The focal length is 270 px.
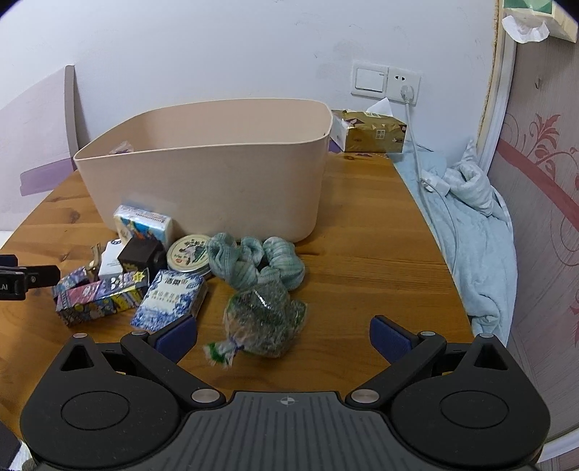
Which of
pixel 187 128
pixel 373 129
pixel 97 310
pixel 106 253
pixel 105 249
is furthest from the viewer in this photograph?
pixel 373 129

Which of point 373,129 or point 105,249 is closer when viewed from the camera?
point 105,249

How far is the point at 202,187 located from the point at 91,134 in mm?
758

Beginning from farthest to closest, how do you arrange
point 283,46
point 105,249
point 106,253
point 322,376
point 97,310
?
1. point 283,46
2. point 105,249
3. point 106,253
4. point 97,310
5. point 322,376

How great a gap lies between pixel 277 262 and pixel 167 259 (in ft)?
0.357

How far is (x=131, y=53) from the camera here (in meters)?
0.478

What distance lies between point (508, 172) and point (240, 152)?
0.698 meters

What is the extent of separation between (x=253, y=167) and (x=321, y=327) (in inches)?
5.69

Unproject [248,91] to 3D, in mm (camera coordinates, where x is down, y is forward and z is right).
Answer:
(-406, 576, -94)

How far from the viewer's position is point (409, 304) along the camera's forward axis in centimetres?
23.6

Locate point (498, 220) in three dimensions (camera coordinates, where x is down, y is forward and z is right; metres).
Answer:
(-0.078, 0.458, 0.465)

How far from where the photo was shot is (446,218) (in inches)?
17.18

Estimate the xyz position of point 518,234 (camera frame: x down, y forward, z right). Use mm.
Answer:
(-51, 484, 572)

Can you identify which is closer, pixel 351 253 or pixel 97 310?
pixel 97 310

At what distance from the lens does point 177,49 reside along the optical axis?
1.604 ft

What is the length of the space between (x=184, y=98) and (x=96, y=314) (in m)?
0.603

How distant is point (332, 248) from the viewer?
0.292m

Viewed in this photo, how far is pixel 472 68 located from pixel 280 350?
2.593ft

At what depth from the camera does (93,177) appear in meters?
0.235

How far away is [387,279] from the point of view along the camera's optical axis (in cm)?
25.9

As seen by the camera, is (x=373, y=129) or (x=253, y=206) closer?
(x=253, y=206)

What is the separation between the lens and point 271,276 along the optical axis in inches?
8.88

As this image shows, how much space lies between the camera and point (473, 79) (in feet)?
1.547
